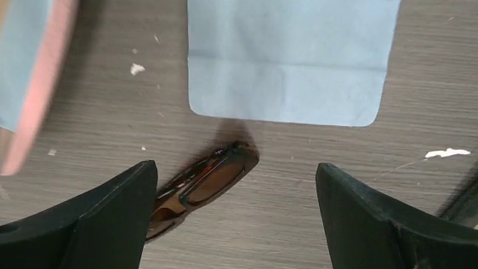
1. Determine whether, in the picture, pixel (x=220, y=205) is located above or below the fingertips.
Below.
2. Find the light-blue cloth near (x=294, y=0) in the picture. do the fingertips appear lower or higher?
Lower.
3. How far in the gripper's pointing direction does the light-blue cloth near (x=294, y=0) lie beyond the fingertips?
119mm.
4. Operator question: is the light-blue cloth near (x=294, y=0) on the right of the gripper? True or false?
True
